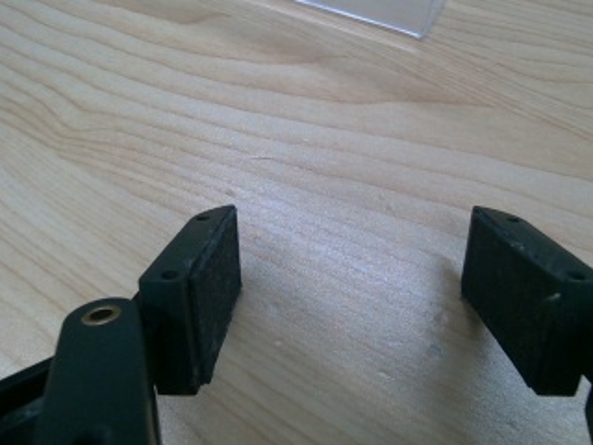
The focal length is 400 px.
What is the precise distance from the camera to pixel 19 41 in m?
0.168

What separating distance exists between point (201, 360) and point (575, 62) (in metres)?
0.168

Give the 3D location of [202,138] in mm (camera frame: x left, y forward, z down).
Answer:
(32, 140, -29)

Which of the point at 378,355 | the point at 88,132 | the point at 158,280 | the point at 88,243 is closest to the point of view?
the point at 158,280

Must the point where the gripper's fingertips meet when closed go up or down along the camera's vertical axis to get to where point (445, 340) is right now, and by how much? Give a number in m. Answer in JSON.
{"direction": "down", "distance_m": 0.025}

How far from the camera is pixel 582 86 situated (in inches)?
5.57

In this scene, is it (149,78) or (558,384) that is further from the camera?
(149,78)

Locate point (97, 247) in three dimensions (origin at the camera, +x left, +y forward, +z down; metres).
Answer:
(0.059, 0.123, 0.007)

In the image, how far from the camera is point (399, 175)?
0.128 metres

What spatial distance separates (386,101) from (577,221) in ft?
0.240

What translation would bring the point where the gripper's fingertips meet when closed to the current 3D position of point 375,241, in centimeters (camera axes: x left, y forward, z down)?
(-0.8, 0.6, -0.1)

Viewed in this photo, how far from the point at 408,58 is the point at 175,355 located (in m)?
0.135

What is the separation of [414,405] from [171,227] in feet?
0.276

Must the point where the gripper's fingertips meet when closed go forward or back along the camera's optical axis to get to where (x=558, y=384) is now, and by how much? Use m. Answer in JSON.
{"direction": "back", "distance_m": 0.044}

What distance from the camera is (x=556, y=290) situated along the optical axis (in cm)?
6.2

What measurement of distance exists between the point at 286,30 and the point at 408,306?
0.392ft

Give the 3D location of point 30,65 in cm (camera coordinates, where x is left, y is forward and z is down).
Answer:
(10.3, 16.1, -6.1)

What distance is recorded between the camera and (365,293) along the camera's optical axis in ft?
0.364

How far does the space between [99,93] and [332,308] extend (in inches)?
4.61

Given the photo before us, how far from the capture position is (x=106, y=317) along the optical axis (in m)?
0.066

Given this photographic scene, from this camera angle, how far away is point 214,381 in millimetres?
103

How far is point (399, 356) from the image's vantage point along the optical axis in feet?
0.336

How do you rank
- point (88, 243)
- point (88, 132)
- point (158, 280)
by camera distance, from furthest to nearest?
point (88, 132) → point (88, 243) → point (158, 280)

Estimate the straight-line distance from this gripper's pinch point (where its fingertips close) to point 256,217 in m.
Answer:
0.031

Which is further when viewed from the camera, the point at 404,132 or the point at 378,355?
the point at 404,132

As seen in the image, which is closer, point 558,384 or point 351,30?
point 558,384

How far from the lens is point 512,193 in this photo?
0.402 ft
